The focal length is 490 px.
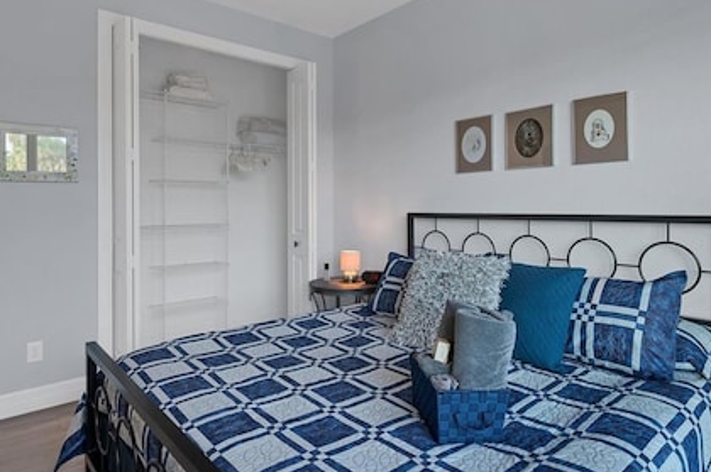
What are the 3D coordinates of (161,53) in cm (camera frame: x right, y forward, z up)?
(-149, 376, 143)

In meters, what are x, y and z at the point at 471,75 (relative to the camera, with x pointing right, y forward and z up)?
(0.74, 2.98, 1.02)

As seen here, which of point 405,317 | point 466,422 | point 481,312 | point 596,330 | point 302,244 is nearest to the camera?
point 466,422

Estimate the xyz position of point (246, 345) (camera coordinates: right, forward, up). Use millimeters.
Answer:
(-469, 2176, -472)

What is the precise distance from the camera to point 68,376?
10.3ft

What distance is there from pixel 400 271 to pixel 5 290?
7.39 feet

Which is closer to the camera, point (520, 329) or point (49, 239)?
point (520, 329)

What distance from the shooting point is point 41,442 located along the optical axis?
264cm

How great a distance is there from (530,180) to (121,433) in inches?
89.3

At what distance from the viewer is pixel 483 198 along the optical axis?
296cm

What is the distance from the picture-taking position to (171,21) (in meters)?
3.34

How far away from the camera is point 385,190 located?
3675 millimetres

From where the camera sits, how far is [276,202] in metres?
4.52

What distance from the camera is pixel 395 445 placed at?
1.31m

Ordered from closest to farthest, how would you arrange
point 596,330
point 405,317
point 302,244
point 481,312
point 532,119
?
point 481,312
point 596,330
point 405,317
point 532,119
point 302,244

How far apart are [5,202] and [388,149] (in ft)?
7.92

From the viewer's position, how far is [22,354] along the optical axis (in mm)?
2982

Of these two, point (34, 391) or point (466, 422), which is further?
point (34, 391)

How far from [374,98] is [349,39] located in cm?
66

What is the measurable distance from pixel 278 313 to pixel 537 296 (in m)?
3.08

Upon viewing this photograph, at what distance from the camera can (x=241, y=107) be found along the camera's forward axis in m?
4.22

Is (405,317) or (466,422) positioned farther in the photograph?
(405,317)

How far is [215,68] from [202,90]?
1.32 ft
